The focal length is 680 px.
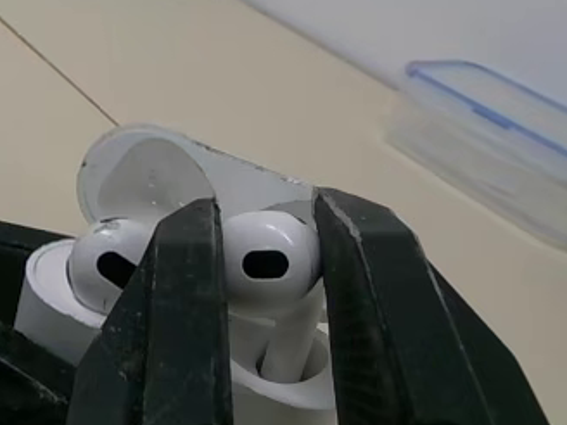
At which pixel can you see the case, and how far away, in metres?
(261, 415), 0.101 metres

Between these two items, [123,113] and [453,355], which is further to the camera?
[123,113]

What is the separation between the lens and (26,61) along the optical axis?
20.87 inches

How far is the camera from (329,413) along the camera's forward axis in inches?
4.13

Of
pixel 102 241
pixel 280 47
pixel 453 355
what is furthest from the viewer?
pixel 280 47

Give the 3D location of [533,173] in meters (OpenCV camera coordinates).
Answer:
(0.192, -0.031, 0.543)

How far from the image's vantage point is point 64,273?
0.355 feet

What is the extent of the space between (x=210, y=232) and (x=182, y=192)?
2.2 centimetres

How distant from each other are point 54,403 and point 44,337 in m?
0.014

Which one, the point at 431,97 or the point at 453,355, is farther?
the point at 431,97

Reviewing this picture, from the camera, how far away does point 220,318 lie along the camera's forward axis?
2.76 inches

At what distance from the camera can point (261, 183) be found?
10.2 centimetres

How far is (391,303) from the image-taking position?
7.2cm

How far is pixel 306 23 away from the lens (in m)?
0.817

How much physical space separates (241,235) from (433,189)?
507mm

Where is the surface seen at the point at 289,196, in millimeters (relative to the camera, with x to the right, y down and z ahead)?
(1, -2, 101)

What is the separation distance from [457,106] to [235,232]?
516 millimetres

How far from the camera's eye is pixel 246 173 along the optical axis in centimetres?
10.2
